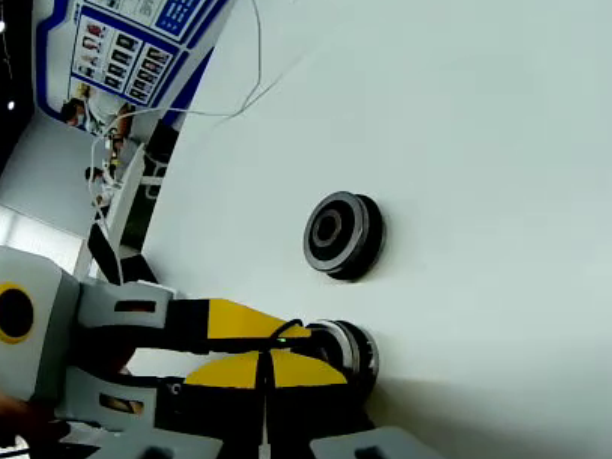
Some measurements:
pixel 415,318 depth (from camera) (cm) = 12.7
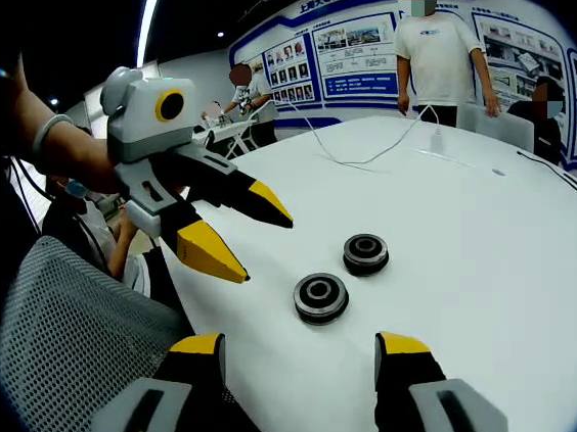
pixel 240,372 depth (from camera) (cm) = 12.7
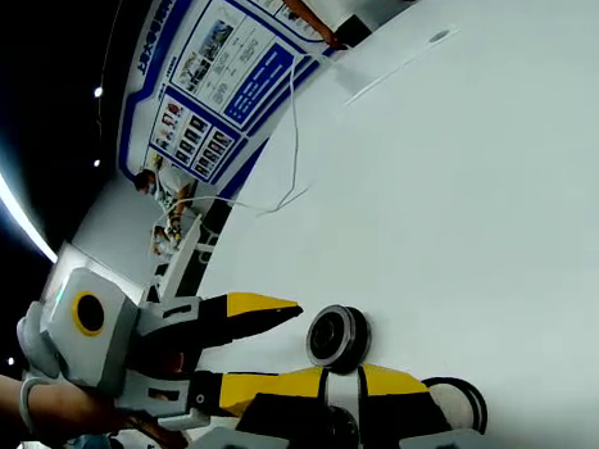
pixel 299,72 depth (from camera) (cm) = 213.8
